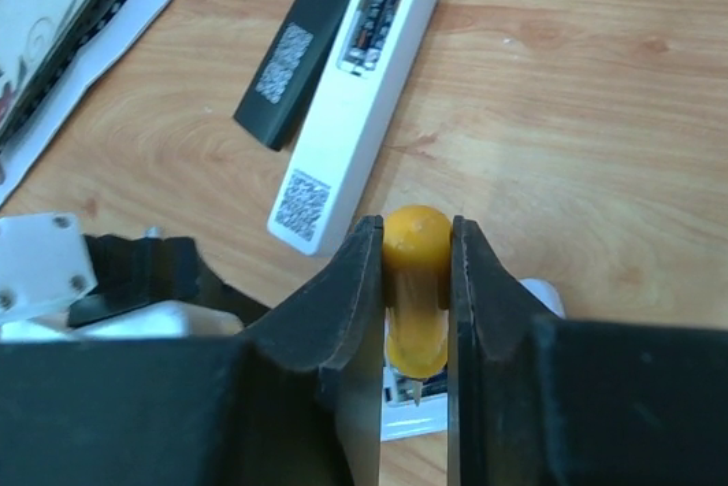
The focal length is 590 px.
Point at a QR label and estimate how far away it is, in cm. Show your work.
Pixel: (305, 196)
Opposite edges: (292, 230), (312, 178)
Apparent size = √((312 - 292)² + (230 - 178)²) = 56 px
True size ≈ 2.7 cm
Distance from the camera = focal length · true size / apparent size = 590 · 2.7 / 56 = 28.4 cm
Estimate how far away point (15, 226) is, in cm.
11.2
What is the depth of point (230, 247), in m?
0.332
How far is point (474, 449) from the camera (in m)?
0.060
